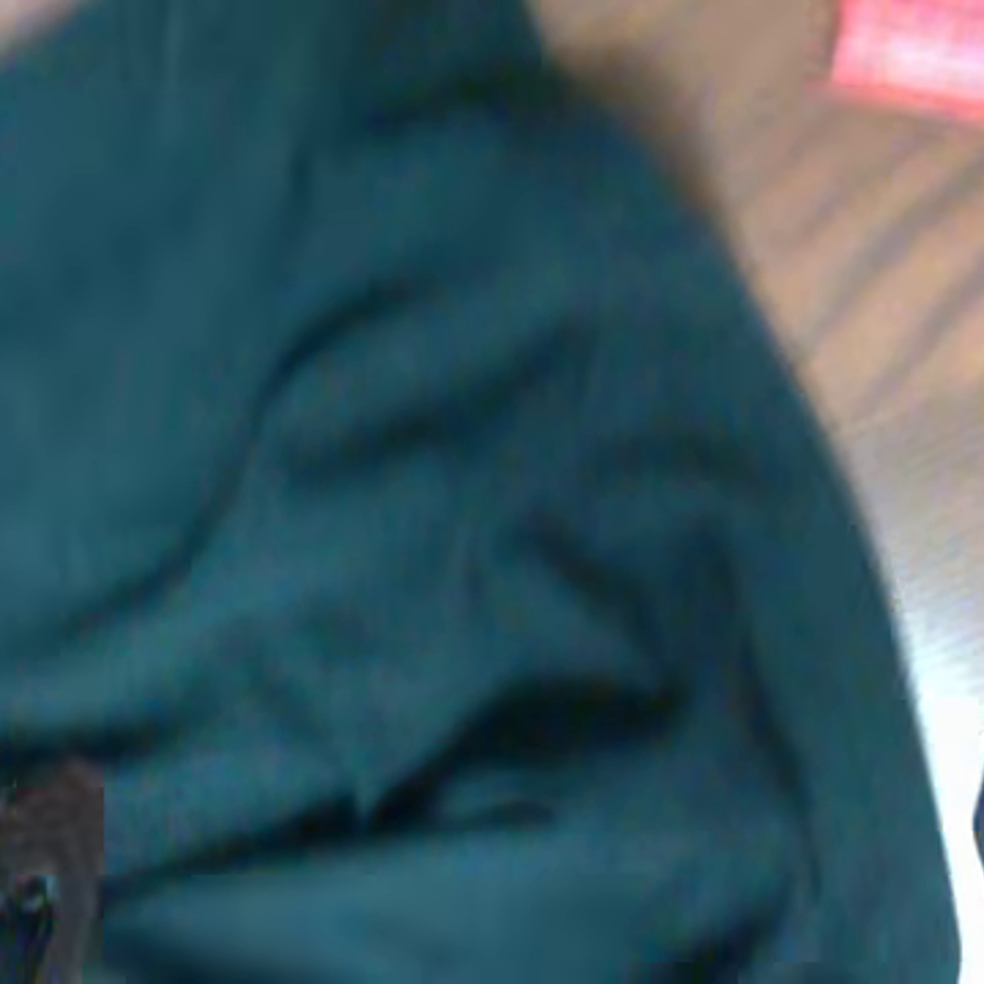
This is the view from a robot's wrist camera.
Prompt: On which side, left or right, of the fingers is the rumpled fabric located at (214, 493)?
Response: left

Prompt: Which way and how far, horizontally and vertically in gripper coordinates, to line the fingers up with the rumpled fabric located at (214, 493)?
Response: 0.094 m left, 0.038 m down

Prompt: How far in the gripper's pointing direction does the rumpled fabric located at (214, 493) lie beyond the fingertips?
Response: 0.163 m

